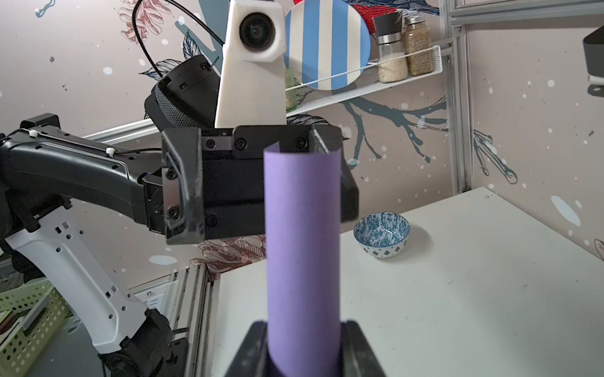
From where this photo was taken, how far away is pixel (464, 193)? No need to be exact. Reply in plain English.
Answer: I'd estimate 83 cm.
Quick one: pixel (493, 3) or pixel (68, 321), which is farther out from the camera? Reply in plain English.
Answer: Probably pixel (68, 321).
How big is the depth gap between pixel (542, 212) and pixel (597, 247)? No need to be exact. Reply in plain English.
Answer: Depth difference is 10 cm.
what depth is pixel (36, 52) at
No need to be exact. Reply in plain English.
Answer: 60 cm or so.
In this picture, how far from the camera is pixel (123, 35)? No need to be exact. Reply in plain English.
Answer: Roughly 62 cm.
how far between pixel (36, 52) and pixel (493, 3)
No need to be exact. Reply in plain English.
Answer: About 90 cm, straight-line.
